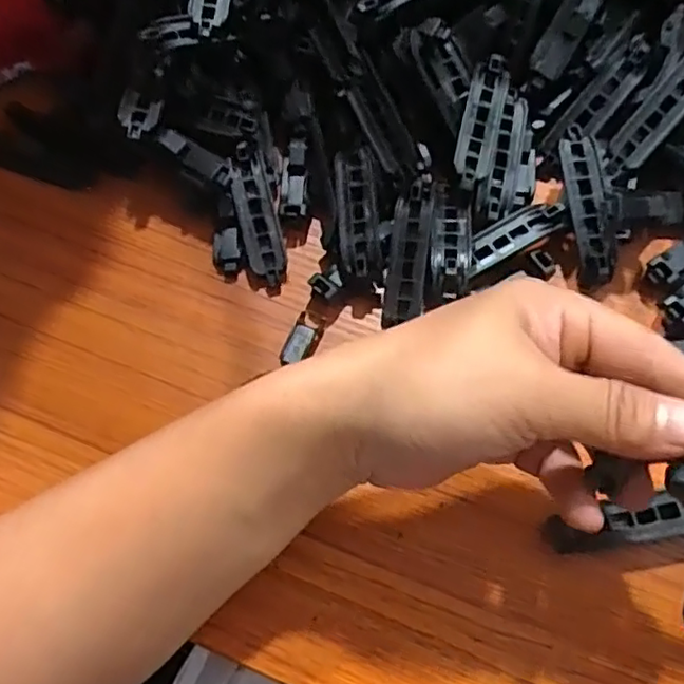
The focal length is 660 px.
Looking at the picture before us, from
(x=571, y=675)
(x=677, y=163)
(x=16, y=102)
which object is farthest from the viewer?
(x=16, y=102)

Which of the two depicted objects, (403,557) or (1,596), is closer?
(1,596)

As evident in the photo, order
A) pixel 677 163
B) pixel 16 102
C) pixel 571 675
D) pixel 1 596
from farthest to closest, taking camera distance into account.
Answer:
pixel 16 102 > pixel 677 163 > pixel 571 675 > pixel 1 596

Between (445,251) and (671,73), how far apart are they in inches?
5.48

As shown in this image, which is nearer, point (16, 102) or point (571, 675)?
point (571, 675)

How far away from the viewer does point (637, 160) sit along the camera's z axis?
0.31 m

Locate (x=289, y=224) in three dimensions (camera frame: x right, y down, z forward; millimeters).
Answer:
(-26, -58, 327)

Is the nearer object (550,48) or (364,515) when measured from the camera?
(364,515)

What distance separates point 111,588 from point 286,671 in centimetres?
8.5

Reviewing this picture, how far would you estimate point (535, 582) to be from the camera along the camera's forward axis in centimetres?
26.7

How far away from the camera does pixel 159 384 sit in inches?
12.18

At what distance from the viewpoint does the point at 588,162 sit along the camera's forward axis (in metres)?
0.31

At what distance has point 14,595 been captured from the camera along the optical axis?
0.21m

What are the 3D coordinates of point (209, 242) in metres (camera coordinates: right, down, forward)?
(-0.068, -0.051, 0.335)

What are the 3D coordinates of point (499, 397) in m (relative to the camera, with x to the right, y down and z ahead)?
(0.042, 0.015, 0.177)

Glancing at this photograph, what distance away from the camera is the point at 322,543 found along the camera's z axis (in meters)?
0.28

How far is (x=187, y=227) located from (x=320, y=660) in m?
0.21

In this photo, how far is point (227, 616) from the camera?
10.56 inches

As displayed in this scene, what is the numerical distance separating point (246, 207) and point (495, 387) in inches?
7.35

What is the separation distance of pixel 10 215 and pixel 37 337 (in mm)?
79

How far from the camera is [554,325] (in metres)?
0.19

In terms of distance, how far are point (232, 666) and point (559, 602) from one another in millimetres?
210

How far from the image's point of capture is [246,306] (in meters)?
0.32
